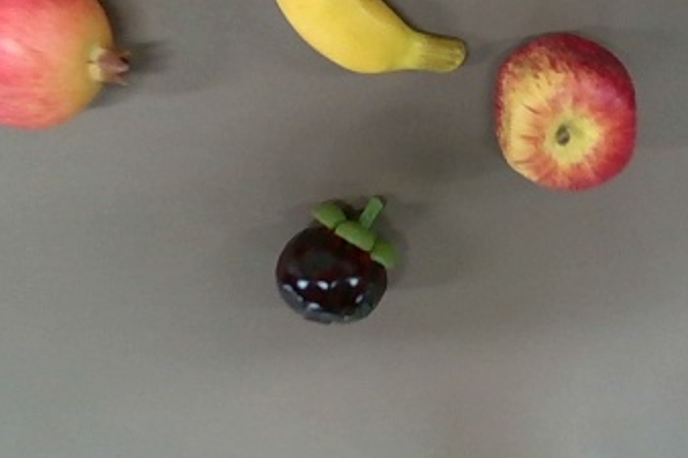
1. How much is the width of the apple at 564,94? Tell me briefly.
About 0.065 m, judging by the image.
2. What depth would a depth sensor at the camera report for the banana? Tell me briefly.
It's roughly 0.360 m from the lens.
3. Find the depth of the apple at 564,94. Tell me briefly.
Roughly 0.356 m from the viewpoint.
